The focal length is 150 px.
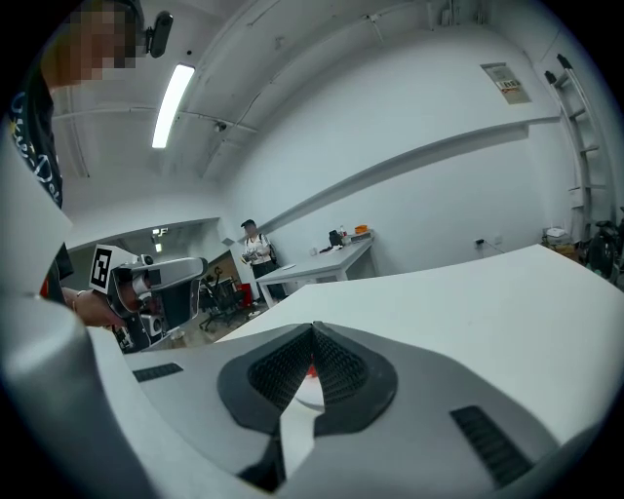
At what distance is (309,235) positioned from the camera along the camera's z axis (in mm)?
2165

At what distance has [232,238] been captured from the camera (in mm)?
3010

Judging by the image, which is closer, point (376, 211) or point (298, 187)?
point (376, 211)

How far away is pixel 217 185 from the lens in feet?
9.766

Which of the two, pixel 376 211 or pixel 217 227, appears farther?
pixel 217 227

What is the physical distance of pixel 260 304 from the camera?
2786 mm

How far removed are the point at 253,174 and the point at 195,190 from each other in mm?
1489

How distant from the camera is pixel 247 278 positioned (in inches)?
124.28

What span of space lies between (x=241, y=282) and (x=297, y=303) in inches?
138.19

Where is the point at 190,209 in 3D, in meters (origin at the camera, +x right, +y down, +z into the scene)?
(-2.480, -0.820, 2.429)

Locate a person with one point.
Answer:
(255,256)

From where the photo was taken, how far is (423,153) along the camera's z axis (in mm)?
1144

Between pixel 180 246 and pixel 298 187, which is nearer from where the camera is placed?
pixel 298 187

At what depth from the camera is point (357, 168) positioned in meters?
1.485

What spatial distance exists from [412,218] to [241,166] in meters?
2.964

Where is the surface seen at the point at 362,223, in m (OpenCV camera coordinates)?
(0.595, -0.312, 1.716)

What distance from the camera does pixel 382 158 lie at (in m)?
1.315

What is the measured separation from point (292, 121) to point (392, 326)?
249.8cm
